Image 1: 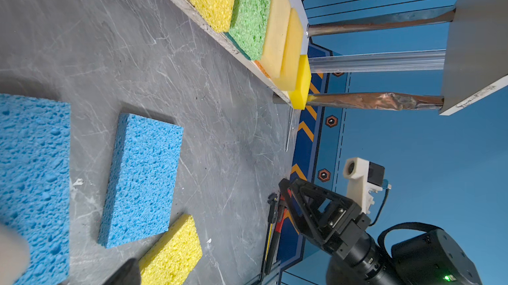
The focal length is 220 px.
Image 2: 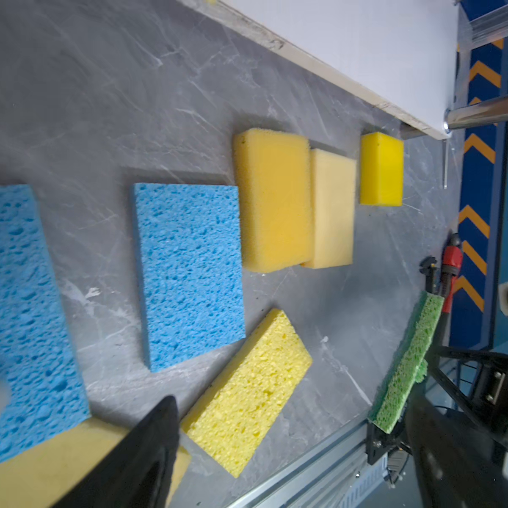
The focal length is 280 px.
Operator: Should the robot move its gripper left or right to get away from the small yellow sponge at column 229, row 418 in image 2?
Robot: right
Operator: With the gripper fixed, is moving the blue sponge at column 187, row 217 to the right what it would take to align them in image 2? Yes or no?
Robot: yes
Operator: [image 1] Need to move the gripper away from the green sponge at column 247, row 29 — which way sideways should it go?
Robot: left
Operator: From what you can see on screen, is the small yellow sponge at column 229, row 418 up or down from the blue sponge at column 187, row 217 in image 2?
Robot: down
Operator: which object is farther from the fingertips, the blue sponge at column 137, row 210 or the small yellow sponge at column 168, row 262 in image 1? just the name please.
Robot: small yellow sponge
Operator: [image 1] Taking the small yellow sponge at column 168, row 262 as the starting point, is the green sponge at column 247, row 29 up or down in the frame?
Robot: up
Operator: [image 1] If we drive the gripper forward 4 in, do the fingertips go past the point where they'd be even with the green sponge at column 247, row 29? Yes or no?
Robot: no
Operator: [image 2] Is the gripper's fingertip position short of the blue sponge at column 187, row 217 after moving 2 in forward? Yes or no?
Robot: yes
